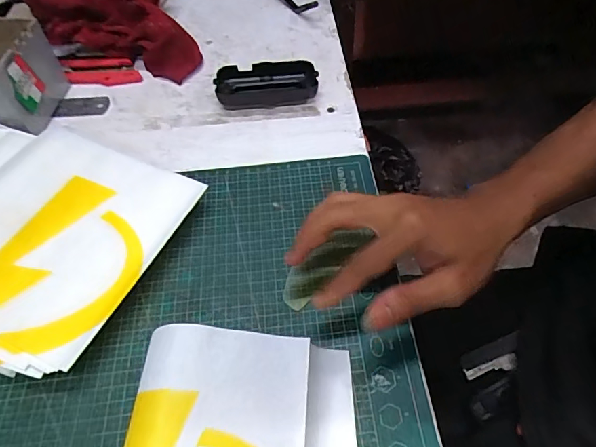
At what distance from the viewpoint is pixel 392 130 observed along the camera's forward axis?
152.0 centimetres

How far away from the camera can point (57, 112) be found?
1.693 ft

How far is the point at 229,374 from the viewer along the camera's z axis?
0.902ft

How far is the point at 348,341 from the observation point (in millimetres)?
343

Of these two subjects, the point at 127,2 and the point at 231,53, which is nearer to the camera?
the point at 127,2

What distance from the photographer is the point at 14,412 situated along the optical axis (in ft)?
1.076

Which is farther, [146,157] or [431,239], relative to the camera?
[146,157]

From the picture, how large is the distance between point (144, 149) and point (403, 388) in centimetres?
34.5

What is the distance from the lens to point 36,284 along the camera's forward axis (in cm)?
35.2

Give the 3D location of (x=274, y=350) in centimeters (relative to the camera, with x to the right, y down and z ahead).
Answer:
(-1.5, 8.1, 29.0)

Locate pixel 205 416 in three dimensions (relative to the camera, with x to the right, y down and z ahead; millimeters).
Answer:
(-52, 108, 260)

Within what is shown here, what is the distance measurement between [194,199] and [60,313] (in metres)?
0.131

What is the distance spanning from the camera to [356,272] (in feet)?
1.006

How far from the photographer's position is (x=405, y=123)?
1.517 meters

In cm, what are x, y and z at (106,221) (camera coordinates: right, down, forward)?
(-16.0, -0.2, 38.4)

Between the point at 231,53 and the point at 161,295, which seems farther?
the point at 231,53

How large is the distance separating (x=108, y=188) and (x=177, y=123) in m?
0.134

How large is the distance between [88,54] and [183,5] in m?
0.189

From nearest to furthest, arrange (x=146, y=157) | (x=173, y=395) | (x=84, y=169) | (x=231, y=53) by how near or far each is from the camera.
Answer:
(x=173, y=395) → (x=84, y=169) → (x=146, y=157) → (x=231, y=53)

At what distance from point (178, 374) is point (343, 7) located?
22.52 inches

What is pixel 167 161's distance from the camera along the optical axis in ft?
1.531

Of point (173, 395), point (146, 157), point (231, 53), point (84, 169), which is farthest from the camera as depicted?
point (231, 53)

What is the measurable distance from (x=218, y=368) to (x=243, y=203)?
183mm
